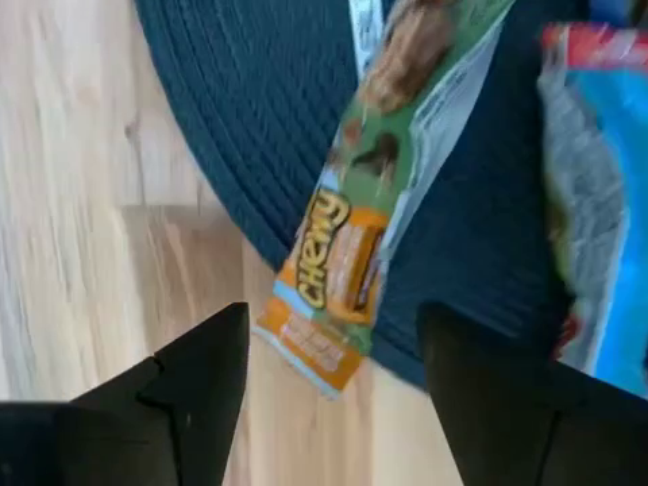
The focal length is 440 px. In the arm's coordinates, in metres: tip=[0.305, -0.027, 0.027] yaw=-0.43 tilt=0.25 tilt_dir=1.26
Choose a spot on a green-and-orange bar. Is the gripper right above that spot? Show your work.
Green-and-orange bar: pixel (355, 235)
Spot straight below the gripper: (335, 311)
Gap right in the image ≈ 0.005 m
Gap up in the image ≈ 0.022 m
Image right, in the arm's axes = (cos(yaw), sin(yaw)) = (cos(-0.43), sin(-0.43)) = (0.909, -0.417)
Image up, in the arm's axes = (-sin(yaw), cos(yaw)) = (0.417, 0.909)
Move = gap right · image right + gap up · image up = 0.005 · (0.909, -0.417) + 0.022 · (0.417, 0.909) = (0.014, 0.018) m
New position = tip + move = (0.305, -0.027) + (0.014, 0.018) = (0.319, -0.009) m
Length of the move = √(0.014² + 0.018²) = 0.023 m
Lined up (within 0.02 m)? 0.023 ≥ 0.02, so no
